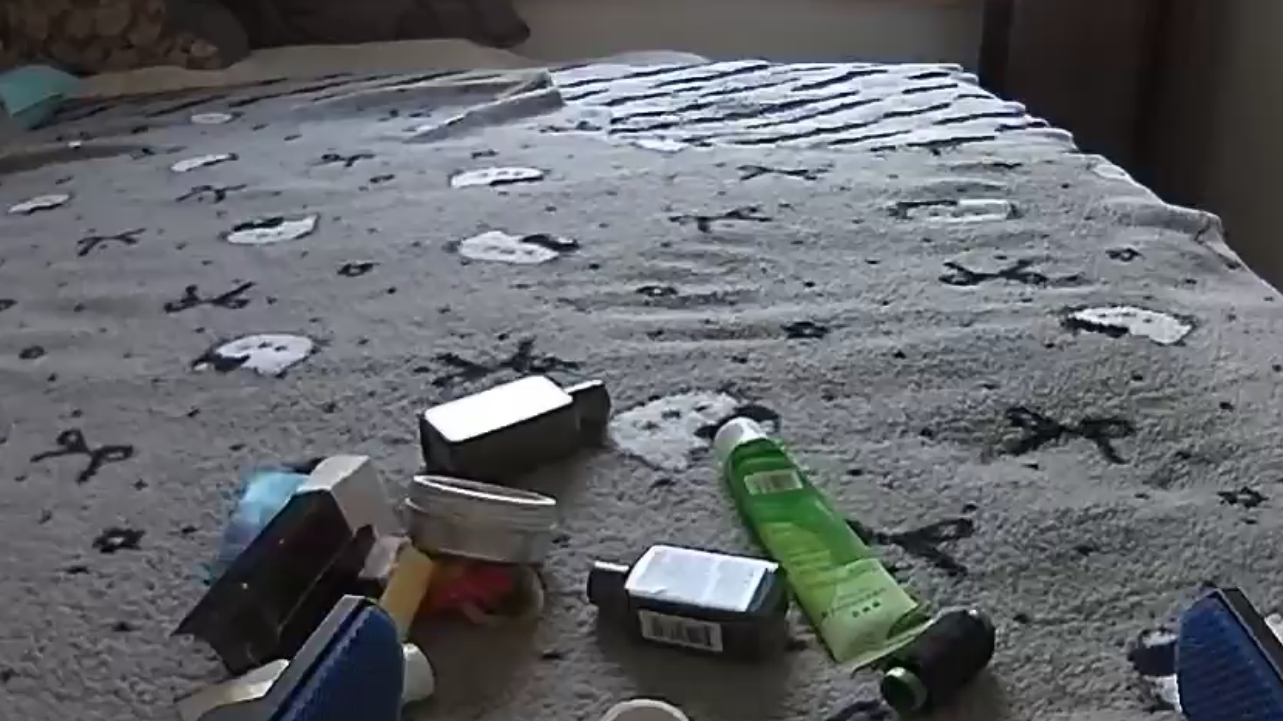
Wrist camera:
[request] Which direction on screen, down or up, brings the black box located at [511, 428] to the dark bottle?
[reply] down
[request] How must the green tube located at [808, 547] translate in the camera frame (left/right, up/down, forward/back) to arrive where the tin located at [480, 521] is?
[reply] left 0.140 metres, up 0.018 metres, back 0.044 metres
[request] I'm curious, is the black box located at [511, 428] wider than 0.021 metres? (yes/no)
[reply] yes
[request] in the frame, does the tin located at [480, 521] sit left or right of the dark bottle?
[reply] left
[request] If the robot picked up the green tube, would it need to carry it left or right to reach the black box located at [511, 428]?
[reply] left
